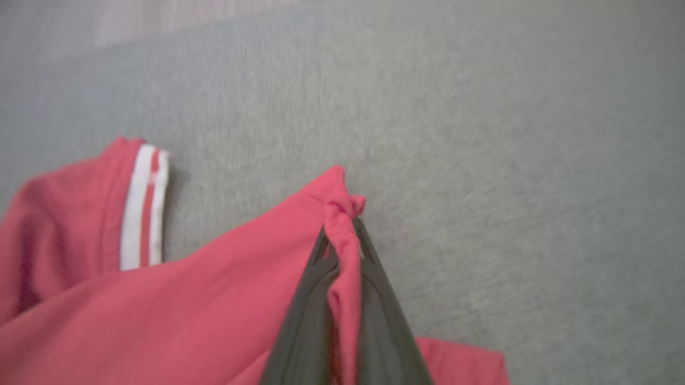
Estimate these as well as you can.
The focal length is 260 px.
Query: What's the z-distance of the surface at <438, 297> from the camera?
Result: Close to 10.5 centimeters.
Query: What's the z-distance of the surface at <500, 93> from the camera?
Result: Close to 13.9 centimeters.
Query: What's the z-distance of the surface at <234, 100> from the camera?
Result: Close to 14.8 centimeters.
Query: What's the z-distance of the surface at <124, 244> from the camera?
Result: Close to 10.7 centimeters.
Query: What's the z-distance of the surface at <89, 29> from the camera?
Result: Close to 19.2 centimeters.
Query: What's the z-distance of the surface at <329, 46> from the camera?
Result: Close to 16.2 centimeters.
